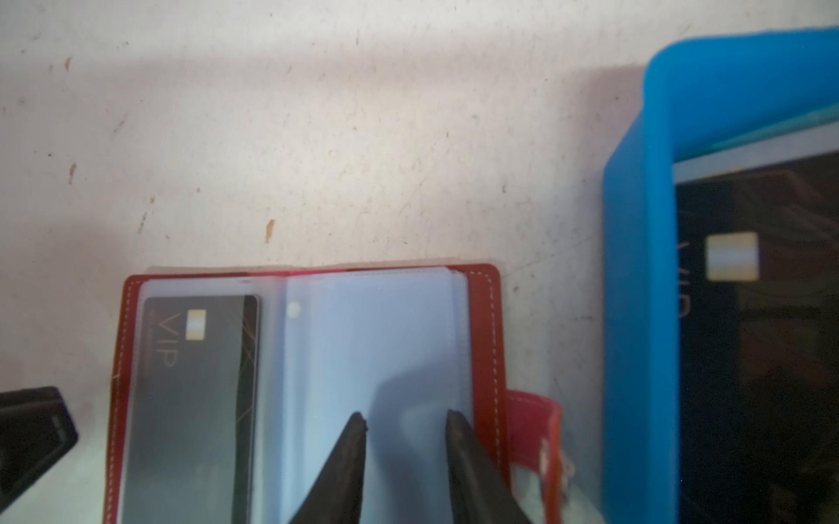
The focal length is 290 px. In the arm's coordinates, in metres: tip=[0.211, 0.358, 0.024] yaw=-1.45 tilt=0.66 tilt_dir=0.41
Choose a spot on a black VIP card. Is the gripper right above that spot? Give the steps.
Black VIP card: at (195, 385)
Spot straight below the gripper: (403, 420)
Error right in the picture ≈ -0.082 m
Error up in the picture ≈ 0.008 m
Picture right, in the arm's axes = (cos(yaw), sin(yaw)) = (cos(-1.45), sin(-1.45)) = (0.121, -0.993)
Picture up, in the arm's axes = (-sin(yaw), cos(yaw)) = (0.993, 0.121)
Move = error right × picture right + error up × picture up = -0.082 × (0.121, -0.993) + 0.008 × (0.993, 0.121) = (-0.002, 0.082) m
Goal = tip + move = (0.211, 0.358) + (-0.002, 0.082) = (0.209, 0.440) m
Length of the move = √((-0.002)² + 0.082²) = 0.082 m
Lined up (within 0.02 m)? 0.082 ≥ 0.02, so no
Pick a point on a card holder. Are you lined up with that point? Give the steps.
Card holder: at (487, 339)
Spot straight below the gripper: (403, 420)
Error right in the picture ≈ 0.029 m
Error up in the picture ≈ 0.026 m
Picture right, in the arm's axes = (cos(yaw), sin(yaw)) = (cos(-1.45), sin(-1.45)) = (0.121, -0.993)
Picture up, in the arm's axes = (-sin(yaw), cos(yaw)) = (0.993, 0.121)
Move = error right × picture right + error up × picture up = 0.029 × (0.121, -0.993) + 0.026 × (0.993, 0.121) = (0.029, -0.026) m
Goal = tip + move = (0.211, 0.358) + (0.029, -0.026) = (0.240, 0.332) m
Length of the move = √(0.029² + (-0.026)²) = 0.039 m
Lined up (within 0.02 m)? 0.039 ≥ 0.02, so no
